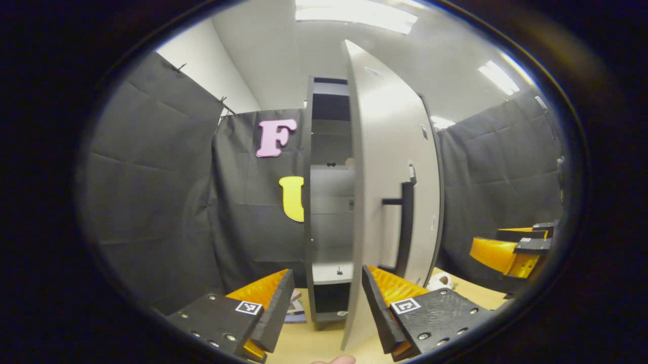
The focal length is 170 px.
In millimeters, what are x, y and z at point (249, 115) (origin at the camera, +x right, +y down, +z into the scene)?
(-164, -176, 306)

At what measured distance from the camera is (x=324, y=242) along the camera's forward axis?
0.559ft

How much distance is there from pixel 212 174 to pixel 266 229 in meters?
0.15

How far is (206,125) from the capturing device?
246 millimetres

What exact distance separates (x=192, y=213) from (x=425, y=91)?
1145 mm

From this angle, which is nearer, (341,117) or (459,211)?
(341,117)

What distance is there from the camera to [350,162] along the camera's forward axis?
0.18 metres

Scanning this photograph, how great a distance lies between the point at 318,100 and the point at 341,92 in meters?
0.02

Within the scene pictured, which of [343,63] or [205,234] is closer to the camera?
[205,234]

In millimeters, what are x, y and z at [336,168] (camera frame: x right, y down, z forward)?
(16, -21, 182)

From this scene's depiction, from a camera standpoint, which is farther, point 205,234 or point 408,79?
point 408,79

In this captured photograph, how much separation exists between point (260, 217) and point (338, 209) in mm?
144

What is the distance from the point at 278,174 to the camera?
275 mm

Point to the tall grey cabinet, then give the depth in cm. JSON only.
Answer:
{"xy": [324, 202], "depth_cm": 17.5}

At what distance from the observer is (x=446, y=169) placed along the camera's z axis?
38.2 cm

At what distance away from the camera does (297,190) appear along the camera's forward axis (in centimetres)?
26.9

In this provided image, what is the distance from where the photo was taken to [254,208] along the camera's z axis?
25.1 centimetres

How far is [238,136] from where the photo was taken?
286mm
